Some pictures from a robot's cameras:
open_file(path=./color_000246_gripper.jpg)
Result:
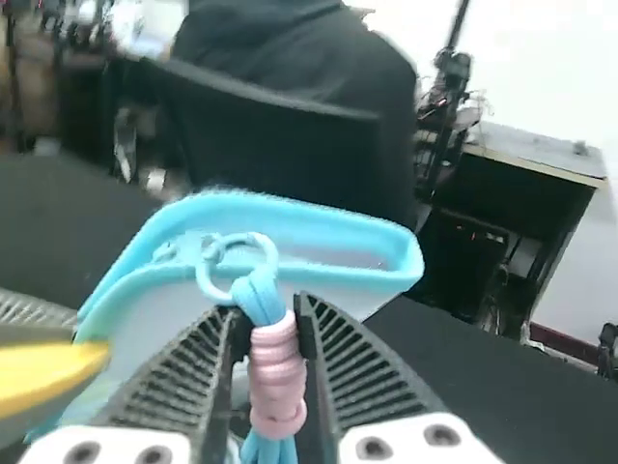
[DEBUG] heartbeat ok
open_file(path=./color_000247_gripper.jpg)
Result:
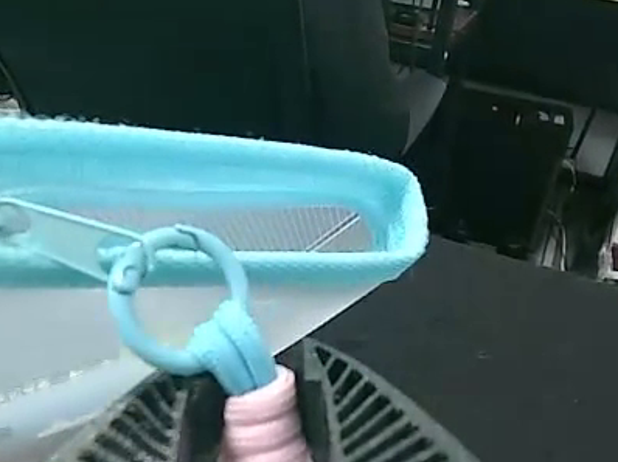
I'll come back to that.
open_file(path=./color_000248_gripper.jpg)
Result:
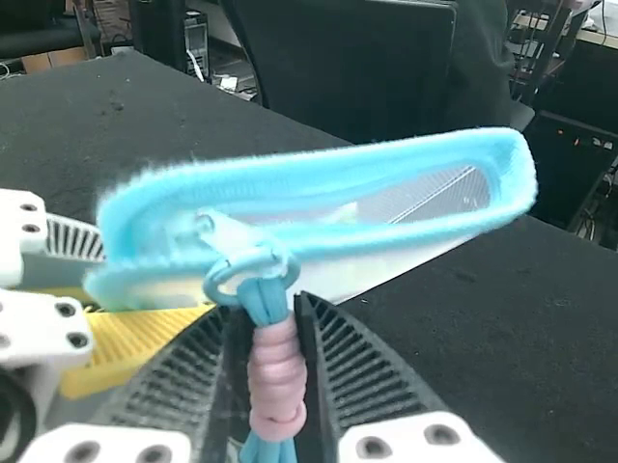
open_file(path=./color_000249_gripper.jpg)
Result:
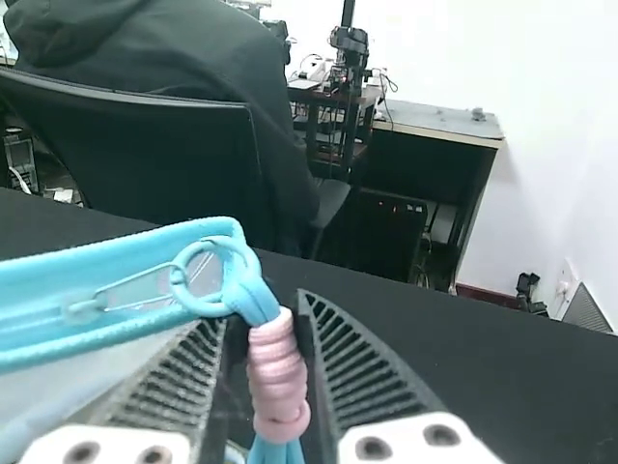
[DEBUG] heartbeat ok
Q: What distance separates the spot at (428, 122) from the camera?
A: Maybe 1.42 metres.
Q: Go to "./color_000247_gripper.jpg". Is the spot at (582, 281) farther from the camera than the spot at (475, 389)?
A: Yep.
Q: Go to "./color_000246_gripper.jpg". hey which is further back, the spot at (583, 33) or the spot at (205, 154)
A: The spot at (583, 33) is deeper.
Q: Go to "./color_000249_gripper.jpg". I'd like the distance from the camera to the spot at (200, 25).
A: That's 0.61 metres.
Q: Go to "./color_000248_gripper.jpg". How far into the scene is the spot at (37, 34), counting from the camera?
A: I'd estimate 1.62 metres.
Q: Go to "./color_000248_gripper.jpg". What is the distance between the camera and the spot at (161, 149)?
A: Looks like 0.45 metres.
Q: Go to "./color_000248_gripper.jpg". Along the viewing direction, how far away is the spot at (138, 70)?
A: About 0.60 metres.
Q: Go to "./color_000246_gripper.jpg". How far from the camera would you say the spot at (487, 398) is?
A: Roughly 0.36 metres from the viewpoint.
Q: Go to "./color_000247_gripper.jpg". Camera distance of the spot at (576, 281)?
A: Somewhere near 0.41 metres.
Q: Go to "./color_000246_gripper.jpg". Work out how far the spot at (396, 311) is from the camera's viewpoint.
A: The depth is 0.45 metres.
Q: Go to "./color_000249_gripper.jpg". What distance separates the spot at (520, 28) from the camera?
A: 1.41 metres from the camera.
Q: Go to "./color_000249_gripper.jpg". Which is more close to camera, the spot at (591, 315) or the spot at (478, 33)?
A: The spot at (591, 315), I think.
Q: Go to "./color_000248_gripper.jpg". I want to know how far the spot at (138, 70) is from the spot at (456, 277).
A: roughly 0.50 metres
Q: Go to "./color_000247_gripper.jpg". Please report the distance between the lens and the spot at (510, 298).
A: It's 0.40 metres away.
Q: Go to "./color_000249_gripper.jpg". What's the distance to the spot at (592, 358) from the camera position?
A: Somewhere near 0.35 metres.
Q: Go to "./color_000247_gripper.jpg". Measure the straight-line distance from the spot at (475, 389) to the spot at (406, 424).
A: About 0.25 metres, straight-line.
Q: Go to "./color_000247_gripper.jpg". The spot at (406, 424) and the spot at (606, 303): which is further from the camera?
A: The spot at (606, 303) lies farther out.
